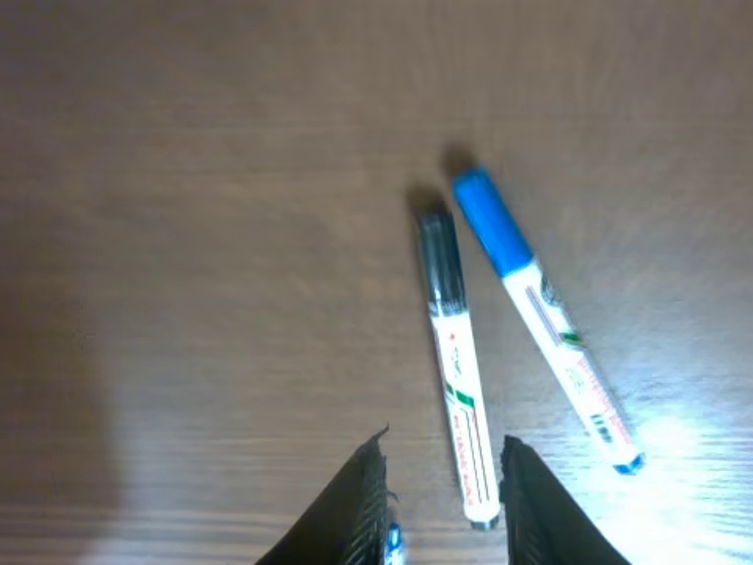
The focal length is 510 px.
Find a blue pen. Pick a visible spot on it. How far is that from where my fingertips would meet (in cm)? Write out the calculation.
Where the fingertips would meet: pixel (446, 467), depth ≈ 9.5 cm
Blue pen: pixel (499, 234), depth ≈ 19.3 cm
Forward = object depth - fingertip depth = 19.3 - 9.5 = 9.8 cm
Right of the fingertips ≈ 2.0 cm
Down from the fingertips ≈ -5.2 cm
Total distance = √(forward² + right² + down²) = √(9.8² + 2.0² + (-5.2)²) = 11.3 cm
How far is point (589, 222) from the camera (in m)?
0.206
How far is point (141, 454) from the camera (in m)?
0.234
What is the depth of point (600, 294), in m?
0.214
